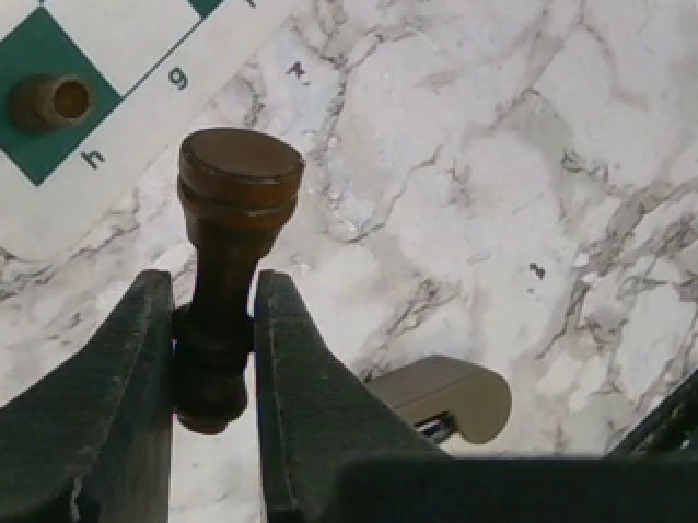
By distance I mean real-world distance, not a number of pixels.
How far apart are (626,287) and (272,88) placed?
19.7 cm

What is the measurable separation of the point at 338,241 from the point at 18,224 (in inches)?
4.45

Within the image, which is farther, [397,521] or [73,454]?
[73,454]

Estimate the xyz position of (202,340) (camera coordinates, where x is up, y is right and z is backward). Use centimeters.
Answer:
(-1.2, -2.2, -14.2)

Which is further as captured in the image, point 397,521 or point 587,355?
point 587,355

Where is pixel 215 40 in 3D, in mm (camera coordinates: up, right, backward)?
(70, -43, -295)

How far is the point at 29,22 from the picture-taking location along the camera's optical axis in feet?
0.850

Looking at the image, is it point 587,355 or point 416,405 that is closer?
point 416,405

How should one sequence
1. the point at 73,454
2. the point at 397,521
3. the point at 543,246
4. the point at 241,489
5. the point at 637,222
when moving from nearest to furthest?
the point at 397,521
the point at 73,454
the point at 241,489
the point at 543,246
the point at 637,222

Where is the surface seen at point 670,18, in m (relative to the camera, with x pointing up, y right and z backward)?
(0.109, 0.142, -0.427)

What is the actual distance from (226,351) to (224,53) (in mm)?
175

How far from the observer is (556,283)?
39.8 cm

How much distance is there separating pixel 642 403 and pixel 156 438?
36.3 centimetres

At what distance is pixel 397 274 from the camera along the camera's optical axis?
34.9 cm

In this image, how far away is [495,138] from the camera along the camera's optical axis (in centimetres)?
37.1

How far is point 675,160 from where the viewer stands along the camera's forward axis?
1.436 ft

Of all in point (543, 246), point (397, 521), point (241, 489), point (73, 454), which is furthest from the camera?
point (543, 246)

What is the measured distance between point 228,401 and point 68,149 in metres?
0.148

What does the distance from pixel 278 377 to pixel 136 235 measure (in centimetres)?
19.7

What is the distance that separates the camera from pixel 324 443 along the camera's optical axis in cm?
8.3

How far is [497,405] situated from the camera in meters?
0.346

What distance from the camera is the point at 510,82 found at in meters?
0.373

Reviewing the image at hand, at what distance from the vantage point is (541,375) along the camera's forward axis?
39.8 centimetres
